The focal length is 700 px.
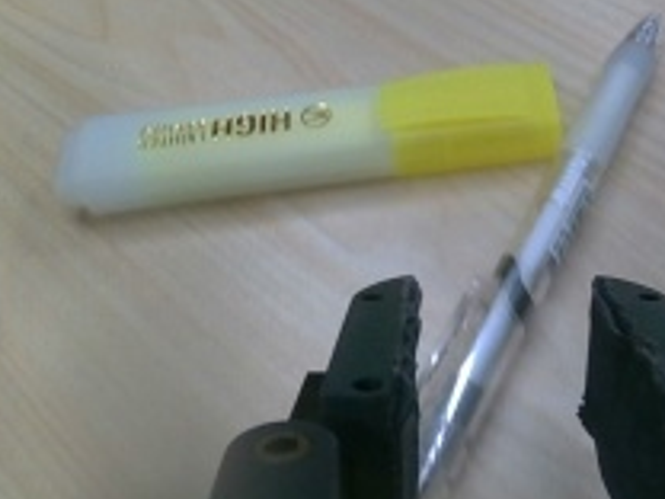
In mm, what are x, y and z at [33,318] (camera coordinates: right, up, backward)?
(-68, -16, -173)

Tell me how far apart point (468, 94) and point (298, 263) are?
55 mm

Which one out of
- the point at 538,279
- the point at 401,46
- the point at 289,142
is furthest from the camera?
the point at 401,46

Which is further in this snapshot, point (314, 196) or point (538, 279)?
point (314, 196)

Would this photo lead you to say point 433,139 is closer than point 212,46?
Yes

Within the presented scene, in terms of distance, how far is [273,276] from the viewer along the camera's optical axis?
164mm

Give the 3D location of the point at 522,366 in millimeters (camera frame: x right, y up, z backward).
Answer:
(39, -24, -138)

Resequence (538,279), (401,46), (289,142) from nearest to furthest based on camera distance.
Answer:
(538,279), (289,142), (401,46)

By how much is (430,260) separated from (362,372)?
82mm

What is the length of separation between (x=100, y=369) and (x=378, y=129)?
8.2 cm

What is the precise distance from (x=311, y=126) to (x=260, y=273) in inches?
1.42

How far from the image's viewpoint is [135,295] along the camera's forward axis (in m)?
0.169

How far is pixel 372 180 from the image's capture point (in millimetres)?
172

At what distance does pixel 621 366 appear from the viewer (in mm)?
83

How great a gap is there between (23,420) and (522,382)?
0.106 metres

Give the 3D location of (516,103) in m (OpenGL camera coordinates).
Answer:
(0.042, 0.033, -0.157)

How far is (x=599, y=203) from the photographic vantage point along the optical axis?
15.4cm

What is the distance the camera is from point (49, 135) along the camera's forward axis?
0.205m

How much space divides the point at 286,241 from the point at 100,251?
0.046 m

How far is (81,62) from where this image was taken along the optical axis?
220mm

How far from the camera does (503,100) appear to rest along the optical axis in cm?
15.8

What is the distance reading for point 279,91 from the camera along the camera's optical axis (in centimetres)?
19.6

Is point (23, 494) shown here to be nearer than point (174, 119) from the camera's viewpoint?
Yes
